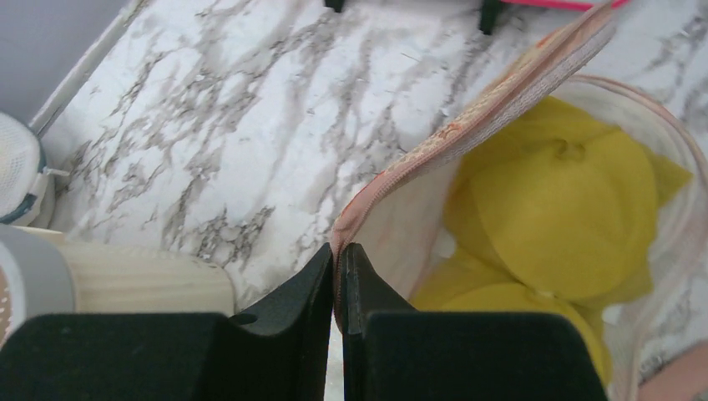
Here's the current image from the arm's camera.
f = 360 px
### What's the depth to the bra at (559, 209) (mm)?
257

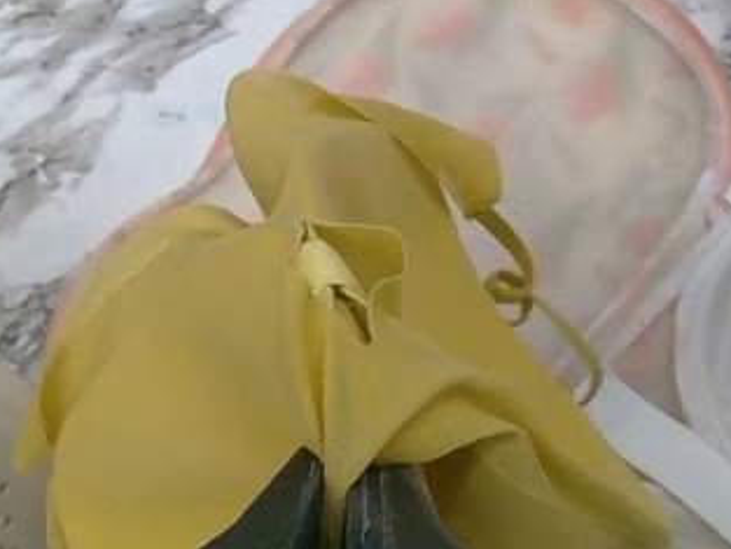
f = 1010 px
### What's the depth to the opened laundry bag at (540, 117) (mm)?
428

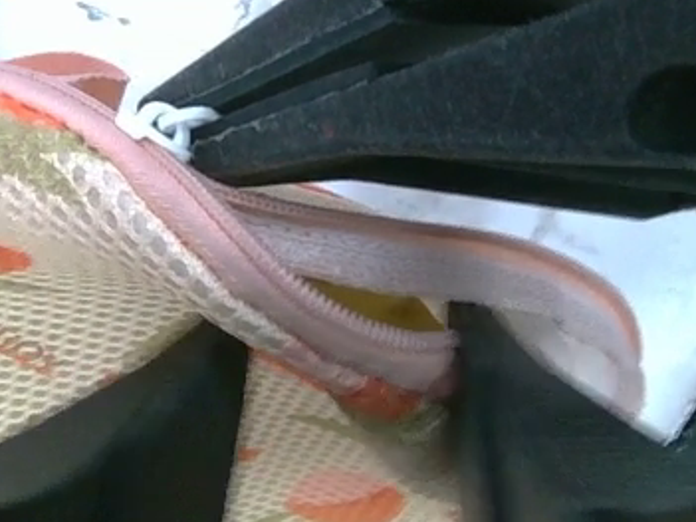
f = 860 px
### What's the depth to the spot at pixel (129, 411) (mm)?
92

